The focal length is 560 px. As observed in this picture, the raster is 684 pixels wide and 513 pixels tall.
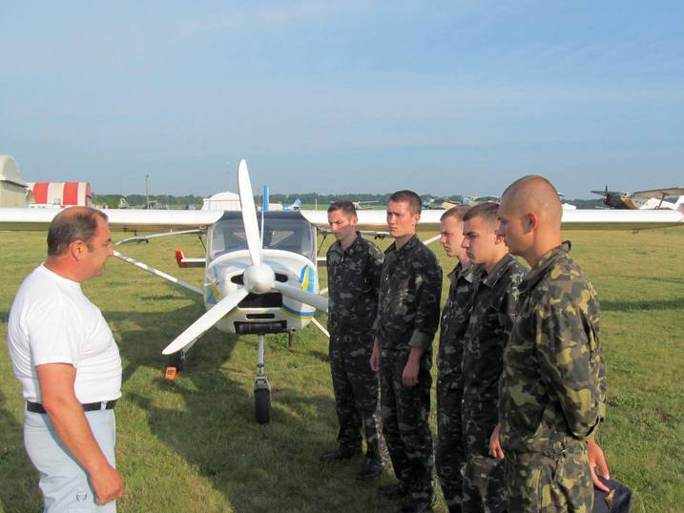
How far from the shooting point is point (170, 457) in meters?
4.37

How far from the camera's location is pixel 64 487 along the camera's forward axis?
1.97m

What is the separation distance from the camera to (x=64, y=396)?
1.85 meters

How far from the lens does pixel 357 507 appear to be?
142 inches

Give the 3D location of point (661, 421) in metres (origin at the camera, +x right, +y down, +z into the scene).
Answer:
(2.86, 1.48, 5.03)

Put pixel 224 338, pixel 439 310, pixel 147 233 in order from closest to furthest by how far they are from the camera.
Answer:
pixel 439 310
pixel 224 338
pixel 147 233

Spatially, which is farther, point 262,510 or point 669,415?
point 669,415

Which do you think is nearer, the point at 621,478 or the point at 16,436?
the point at 621,478

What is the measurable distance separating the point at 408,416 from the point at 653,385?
391cm

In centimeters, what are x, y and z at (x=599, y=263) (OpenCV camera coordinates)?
(848, 24, 1851)

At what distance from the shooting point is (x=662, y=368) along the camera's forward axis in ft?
21.9

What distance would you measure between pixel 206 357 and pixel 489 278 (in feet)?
17.7

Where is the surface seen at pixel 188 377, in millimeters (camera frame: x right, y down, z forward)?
(-1770, 1392, 6481)

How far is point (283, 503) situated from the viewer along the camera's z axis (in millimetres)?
3659

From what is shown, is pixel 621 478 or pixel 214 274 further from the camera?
pixel 214 274

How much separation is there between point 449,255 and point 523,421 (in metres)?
1.67

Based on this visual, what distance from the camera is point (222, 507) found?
11.9 feet

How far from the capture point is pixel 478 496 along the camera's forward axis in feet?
8.55

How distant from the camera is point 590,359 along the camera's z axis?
1.84m

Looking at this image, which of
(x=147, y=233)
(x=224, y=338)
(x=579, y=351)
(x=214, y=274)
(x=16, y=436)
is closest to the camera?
(x=579, y=351)

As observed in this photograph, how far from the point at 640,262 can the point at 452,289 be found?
1834cm

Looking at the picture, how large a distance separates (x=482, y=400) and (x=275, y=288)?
3.09 metres

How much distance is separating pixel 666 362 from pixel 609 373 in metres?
0.97
